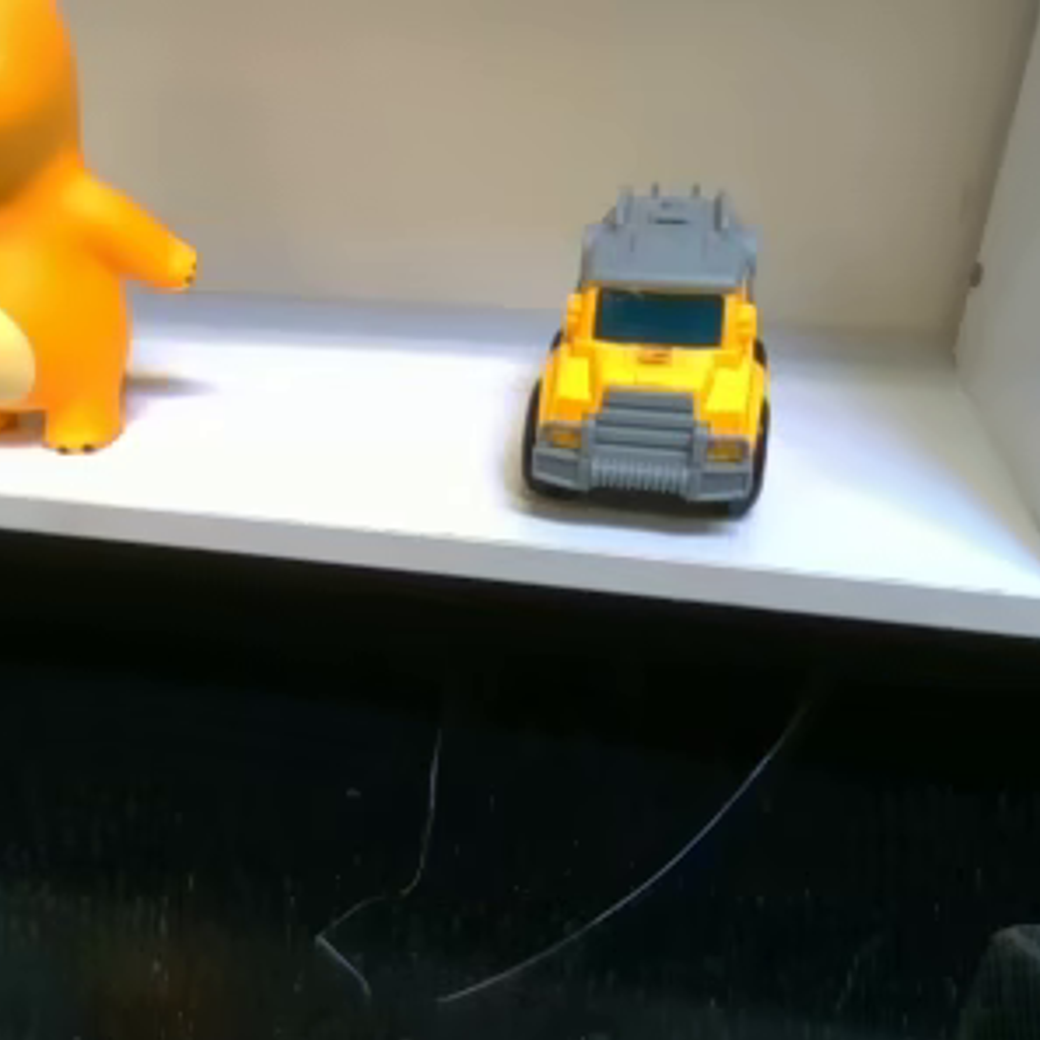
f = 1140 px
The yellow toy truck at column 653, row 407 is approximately 5.2 centimetres in width.
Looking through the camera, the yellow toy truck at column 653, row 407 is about 27.9 centimetres away.
